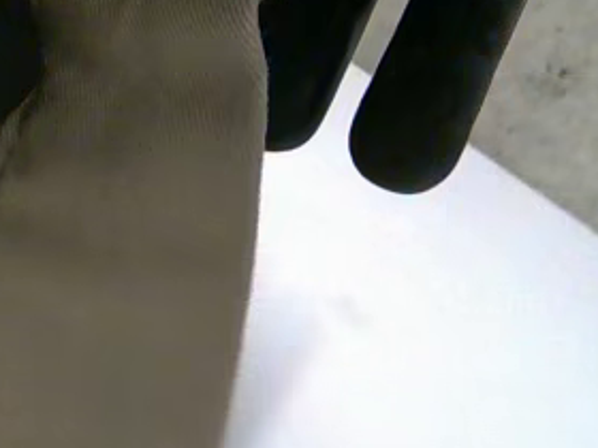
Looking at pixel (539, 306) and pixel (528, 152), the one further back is pixel (528, 152).
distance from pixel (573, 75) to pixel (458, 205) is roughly 147 millimeters
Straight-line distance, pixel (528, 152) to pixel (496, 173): 45 millimeters.
